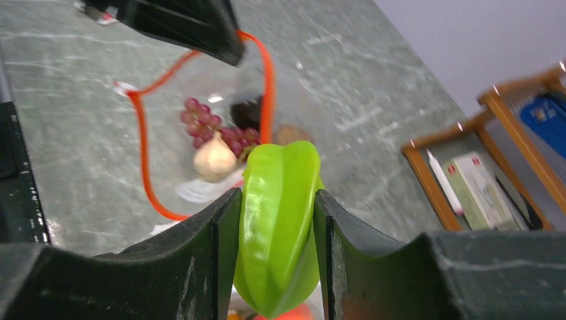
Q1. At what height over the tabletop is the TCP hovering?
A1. 263 millimeters

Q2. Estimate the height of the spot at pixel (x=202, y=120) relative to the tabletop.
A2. 85 millimeters

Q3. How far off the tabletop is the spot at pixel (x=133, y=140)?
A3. 0 millimeters

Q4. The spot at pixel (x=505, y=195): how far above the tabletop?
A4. 49 millimeters

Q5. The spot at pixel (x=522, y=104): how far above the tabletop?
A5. 161 millimeters

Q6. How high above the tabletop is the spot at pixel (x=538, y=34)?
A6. 173 millimeters

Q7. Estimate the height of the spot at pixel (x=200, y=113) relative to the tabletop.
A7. 88 millimeters

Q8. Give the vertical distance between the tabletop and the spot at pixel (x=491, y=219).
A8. 54 millimeters

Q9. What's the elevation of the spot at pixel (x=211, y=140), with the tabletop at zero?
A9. 83 millimeters

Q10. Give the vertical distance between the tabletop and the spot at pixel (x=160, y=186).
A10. 0 millimeters

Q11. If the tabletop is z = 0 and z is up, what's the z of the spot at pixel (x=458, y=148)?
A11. 16 millimeters

